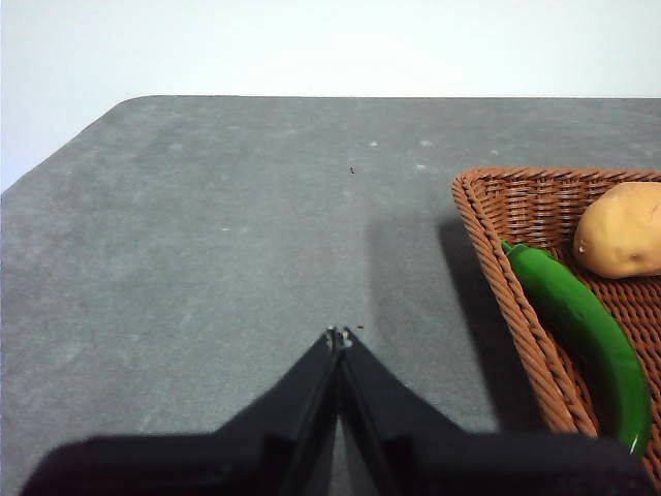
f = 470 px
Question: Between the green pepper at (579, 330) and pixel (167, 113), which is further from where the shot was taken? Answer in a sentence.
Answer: Comparing the green pepper at (579, 330) and pixel (167, 113), the more distant object is pixel (167, 113).

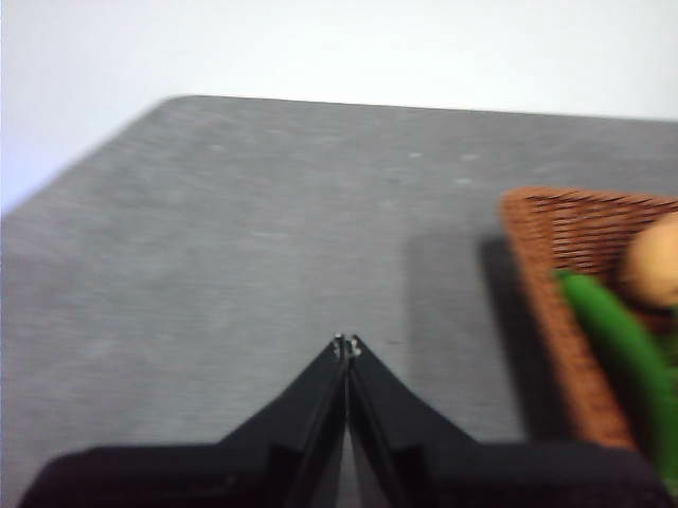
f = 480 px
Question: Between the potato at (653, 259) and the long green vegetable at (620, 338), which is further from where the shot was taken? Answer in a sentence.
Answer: Comparing the potato at (653, 259) and the long green vegetable at (620, 338), the more distant object is the potato.

